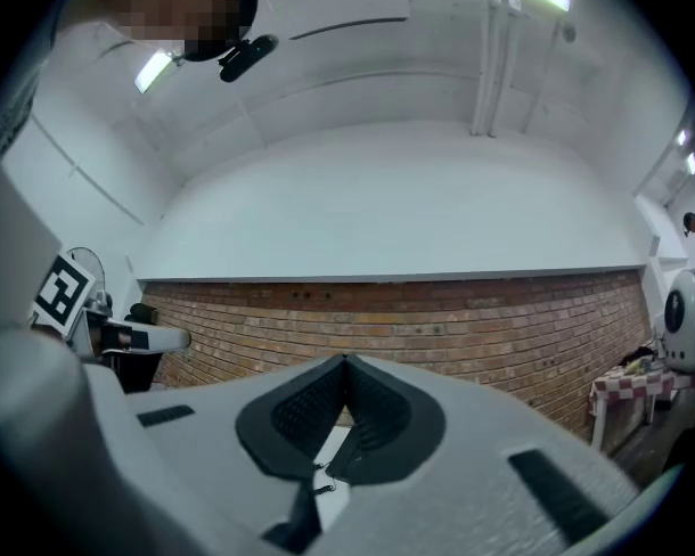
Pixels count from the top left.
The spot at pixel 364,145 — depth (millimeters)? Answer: About 1228 mm.
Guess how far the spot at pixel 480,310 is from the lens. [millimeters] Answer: About 718 mm.
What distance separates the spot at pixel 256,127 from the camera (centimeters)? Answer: About 142.3 cm.
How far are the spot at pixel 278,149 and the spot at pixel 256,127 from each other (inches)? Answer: About 17.1 in.
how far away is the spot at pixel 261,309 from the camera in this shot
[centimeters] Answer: About 95.5 cm.
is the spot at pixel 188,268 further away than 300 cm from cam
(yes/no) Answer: No.
